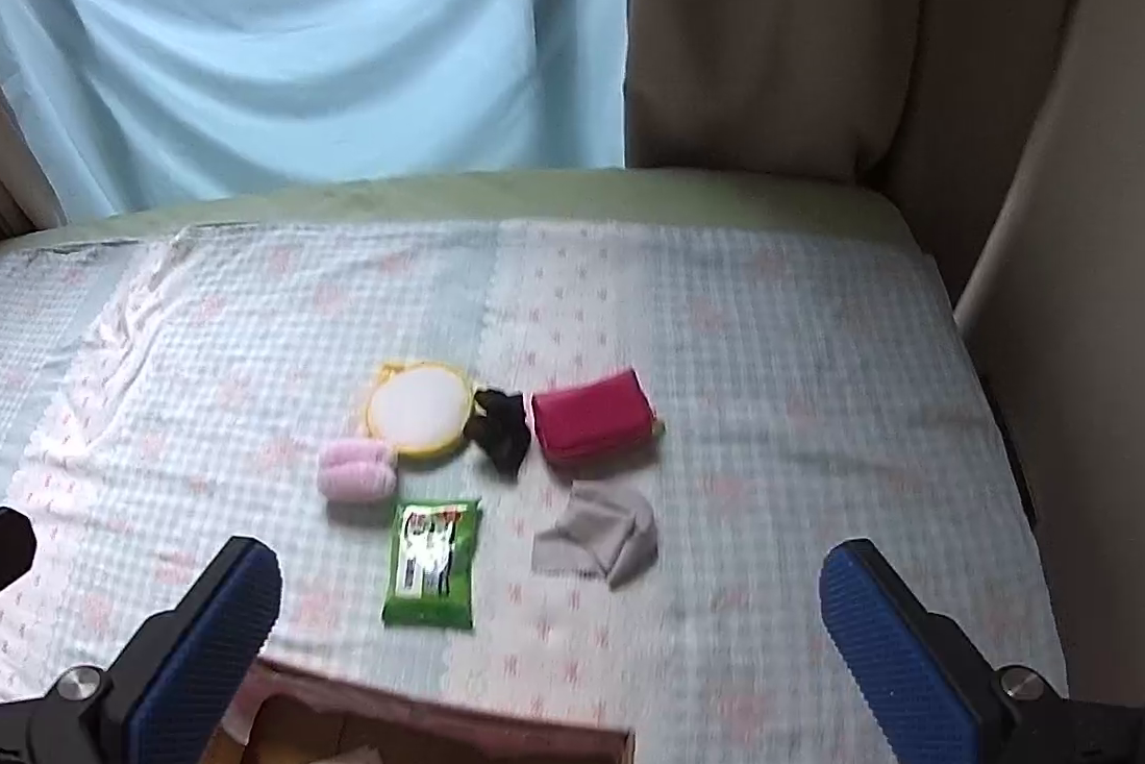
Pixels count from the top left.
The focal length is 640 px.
### Would you mind estimating how wide the green wipes pack is (millimeters)?
66

### Is the grey cloth located at (605, 533)'s width under 30 millimeters?
No.

### the cardboard box or the green wipes pack nearer to camera
cardboard box

